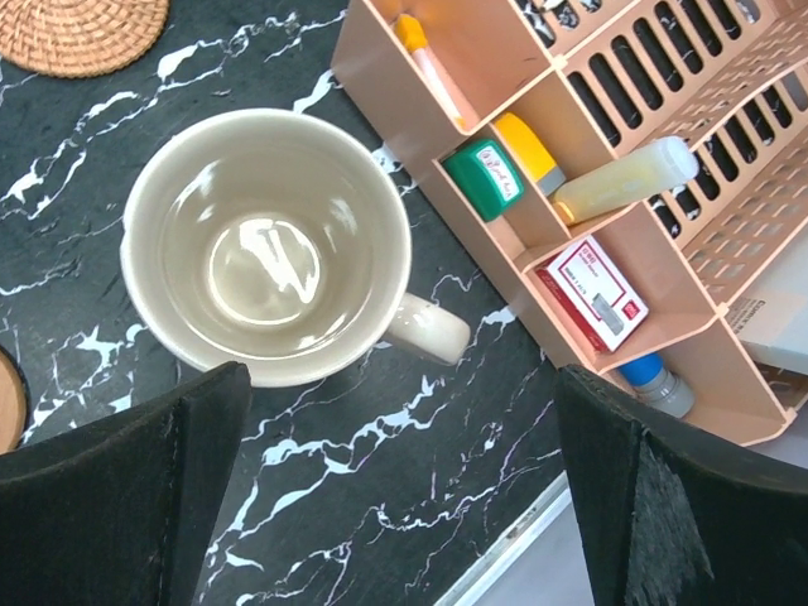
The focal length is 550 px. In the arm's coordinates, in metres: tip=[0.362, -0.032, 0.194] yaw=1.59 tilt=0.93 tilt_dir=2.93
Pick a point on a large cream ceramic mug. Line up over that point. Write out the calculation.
Large cream ceramic mug: pixel (282, 173)
Spot straight below the gripper: (366, 362)
Gap right in the picture ≈ -0.027 m
Gap up in the picture ≈ 0.073 m
Picture right, in the arm's axes = (cos(yaw), sin(yaw)) = (cos(1.59), sin(1.59)) = (-0.019, 1.000)
Picture up, in the arm's axes = (-sin(yaw), cos(yaw)) = (-1.000, -0.019)
Move = gap right × picture right + gap up × picture up = -0.027 × (-0.019, 1.000) + 0.073 × (-1.000, -0.019) = (-0.072, -0.028) m
Target = tip + move = (0.362, -0.032) + (-0.072, -0.028) = (0.290, -0.060) m
Length of the move = √((-0.072)² + (-0.028)²) = 0.077 m
Lined up already (within 0.02 m)? 0.077 ≥ 0.02, so no
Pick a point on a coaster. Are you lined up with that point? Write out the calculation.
Coaster: pixel (66, 38)
Spot straight below the gripper: (366, 362)
Gap right in the picture ≈ -0.129 m
Gap up in the picture ≈ 0.161 m
Picture right, in the arm's axes = (cos(yaw), sin(yaw)) = (cos(1.59), sin(1.59)) = (-0.019, 1.000)
Picture up, in the arm's axes = (-sin(yaw), cos(yaw)) = (-1.000, -0.019)
Move = gap right × picture right + gap up × picture up = -0.129 × (-0.019, 1.000) + 0.161 × (-1.000, -0.019) = (-0.159, -0.132) m
Target = tip + move = (0.362, -0.032) + (-0.159, -0.132) = (0.203, -0.164) m
Length of the move = √((-0.159)² + (-0.132)²) = 0.207 m
Lined up (within 0.02 m)? 0.207 ≥ 0.02, so no
